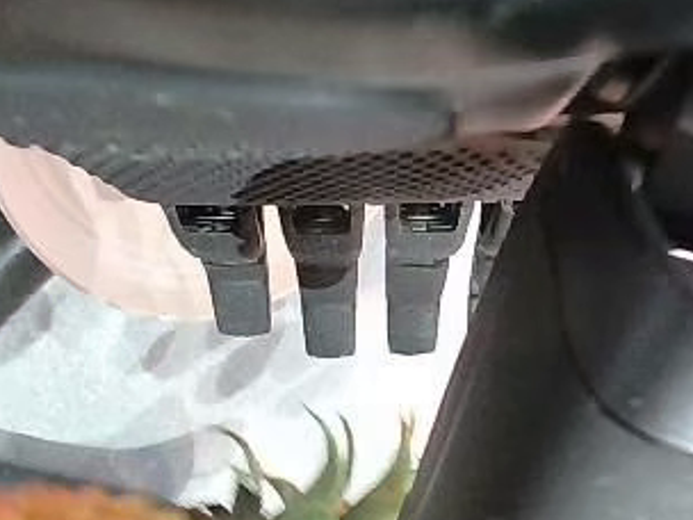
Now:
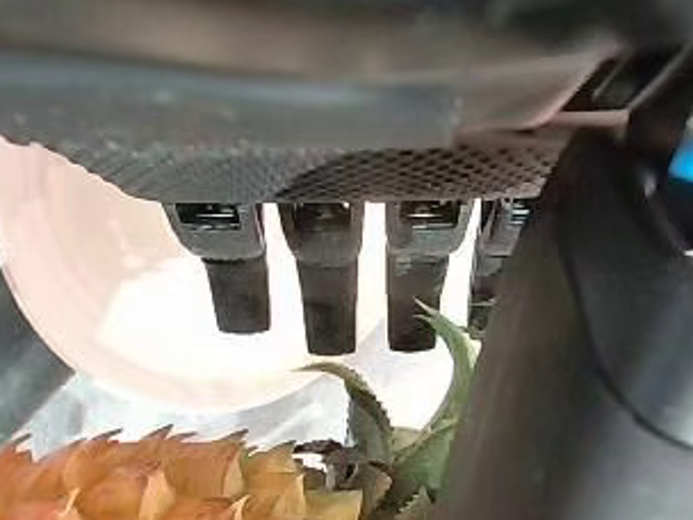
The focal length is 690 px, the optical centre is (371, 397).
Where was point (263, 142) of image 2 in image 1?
on the gripper
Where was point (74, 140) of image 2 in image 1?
on the gripper
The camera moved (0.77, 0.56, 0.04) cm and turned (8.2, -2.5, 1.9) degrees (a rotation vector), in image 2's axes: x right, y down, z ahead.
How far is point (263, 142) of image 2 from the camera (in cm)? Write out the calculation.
In image 1: it moves with the camera, so can't triangulate
Depth by eye: about 6.3 cm
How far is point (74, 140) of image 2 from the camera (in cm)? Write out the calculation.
In image 1: it moves with the camera, so can't triangulate
Depth by eye: about 6.6 cm
